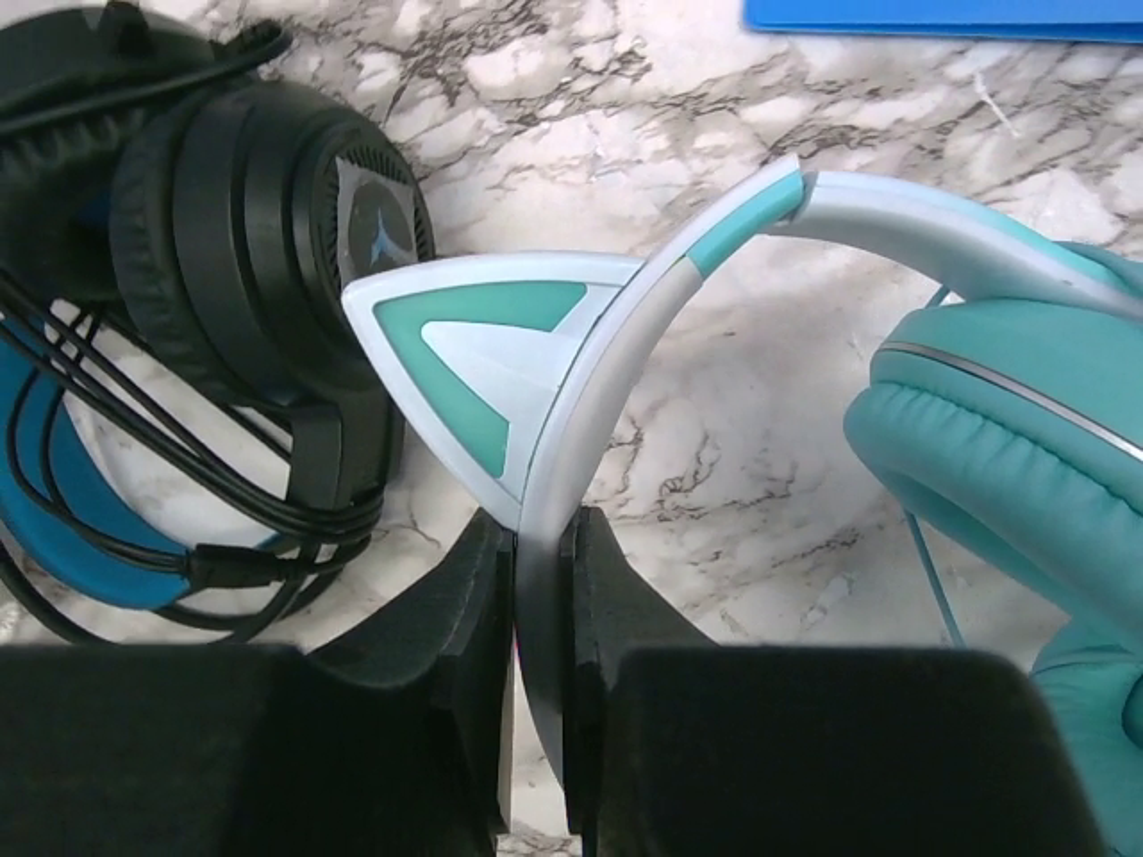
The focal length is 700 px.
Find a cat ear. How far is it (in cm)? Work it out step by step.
Position in the image: (474, 338)
Endpoints: (348, 287), (560, 387)
Span in pixels = √((560 − 348)² + (387 − 287)²) = 234 px
True span ≈ 4.1 cm
Depth = focal length × true span ÷ span in pixels = 700 × 4.1 ÷ 234 = 12.3 cm
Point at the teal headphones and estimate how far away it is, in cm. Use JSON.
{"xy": [997, 418], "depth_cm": 11.7}
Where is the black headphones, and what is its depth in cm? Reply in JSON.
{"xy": [197, 200], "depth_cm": 17.5}
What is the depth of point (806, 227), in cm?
12.6
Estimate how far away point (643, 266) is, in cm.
12.3
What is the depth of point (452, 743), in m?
0.068
